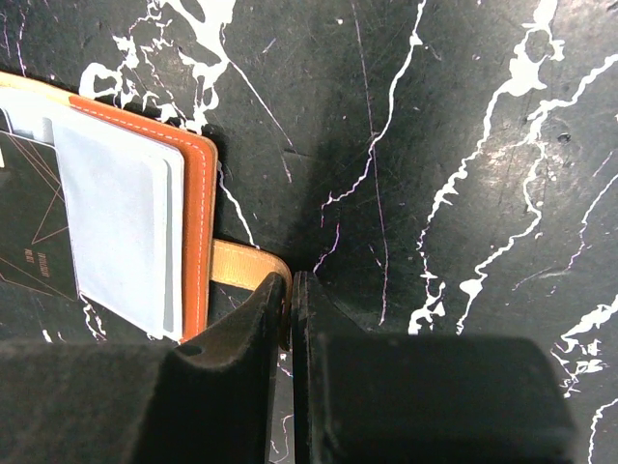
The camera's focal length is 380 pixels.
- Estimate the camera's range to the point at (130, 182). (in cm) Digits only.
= 13.6
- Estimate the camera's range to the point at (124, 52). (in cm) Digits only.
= 12.3
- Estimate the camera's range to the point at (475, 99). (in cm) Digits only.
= 10.2
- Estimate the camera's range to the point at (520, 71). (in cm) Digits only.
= 9.6
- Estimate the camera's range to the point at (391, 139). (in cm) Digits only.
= 11.4
